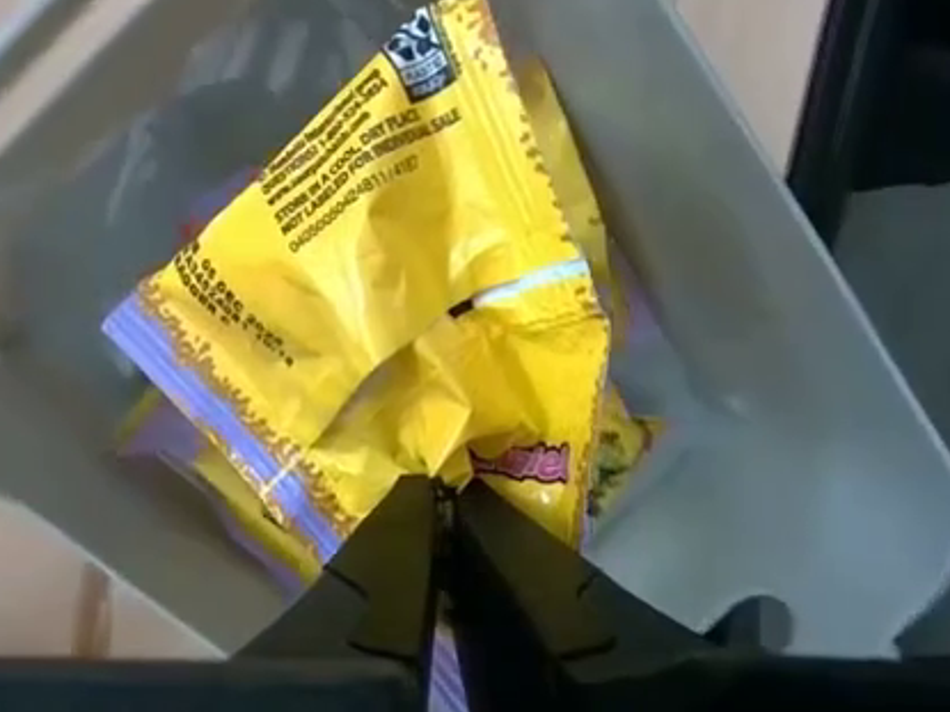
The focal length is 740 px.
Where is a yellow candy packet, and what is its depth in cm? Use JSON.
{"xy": [369, 333], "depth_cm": 9.9}
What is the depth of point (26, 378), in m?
0.181
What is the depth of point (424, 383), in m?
0.102
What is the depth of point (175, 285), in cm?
10.9
